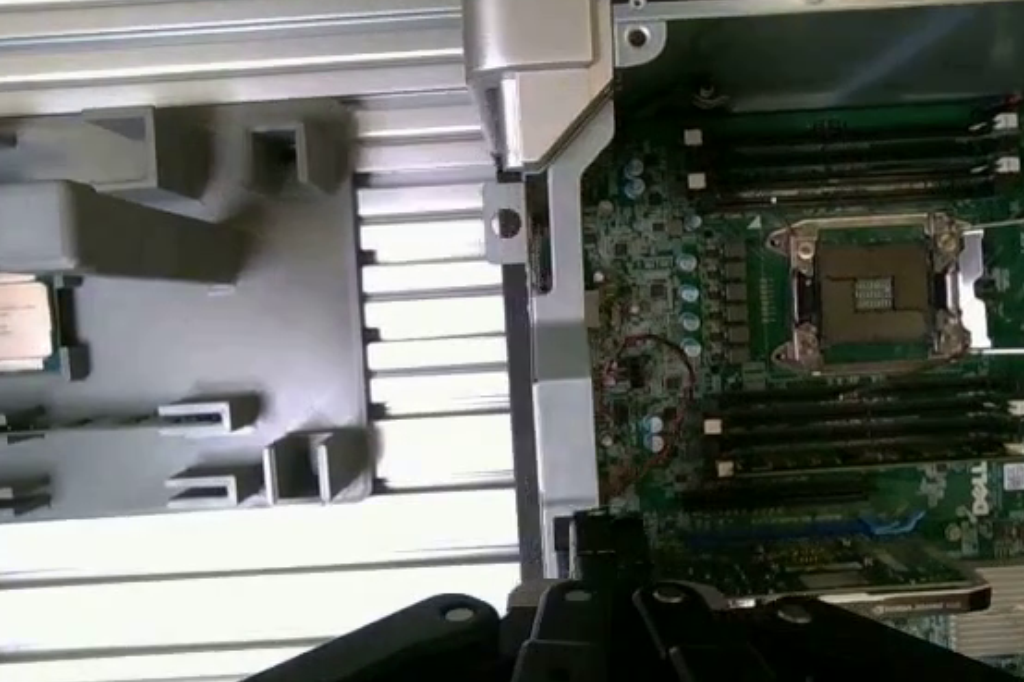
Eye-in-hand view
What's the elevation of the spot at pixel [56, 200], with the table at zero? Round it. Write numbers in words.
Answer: Fourteen centimetres.
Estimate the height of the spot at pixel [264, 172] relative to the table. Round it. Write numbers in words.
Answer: Three centimetres.
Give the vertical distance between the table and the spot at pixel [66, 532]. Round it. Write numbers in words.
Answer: Zero centimetres.
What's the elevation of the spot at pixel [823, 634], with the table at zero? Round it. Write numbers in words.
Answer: Twenty-seven centimetres.
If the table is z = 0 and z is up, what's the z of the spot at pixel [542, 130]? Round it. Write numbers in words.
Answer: Sixteen centimetres.
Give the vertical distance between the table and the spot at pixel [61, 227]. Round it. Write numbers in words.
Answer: Fourteen centimetres.
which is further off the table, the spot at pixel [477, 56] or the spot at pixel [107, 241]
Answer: The spot at pixel [477, 56].
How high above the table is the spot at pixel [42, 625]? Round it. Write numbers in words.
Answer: Zero centimetres.
